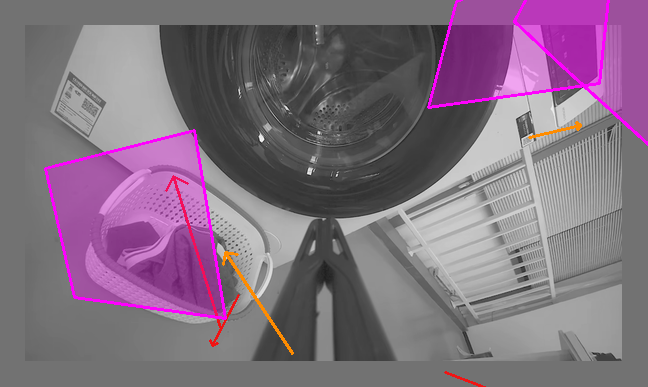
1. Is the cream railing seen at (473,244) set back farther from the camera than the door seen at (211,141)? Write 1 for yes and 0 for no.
1
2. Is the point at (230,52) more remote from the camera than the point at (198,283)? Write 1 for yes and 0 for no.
0
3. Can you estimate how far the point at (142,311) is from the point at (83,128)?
The estimated distance from the point at (142,311) to the point at (83,128) is 37.6 cm.
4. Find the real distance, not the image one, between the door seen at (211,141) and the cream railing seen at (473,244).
From the door seen at (211,141) to the cream railing seen at (473,244) it is 202.2 cm.
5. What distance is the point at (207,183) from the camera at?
The point at (207,183) lies at roughly 49.1 cm from the camera.
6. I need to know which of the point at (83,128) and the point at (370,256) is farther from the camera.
Of the point at (83,128) and the point at (370,256), the one farther from the camera is the point at (370,256).
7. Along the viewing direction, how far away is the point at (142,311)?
From where the picture was taken, the point at (142,311) is about 40.3 cm away.
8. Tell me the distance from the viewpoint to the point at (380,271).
Along the camera's viewing axis, the point at (380,271) is 146.7 cm out.
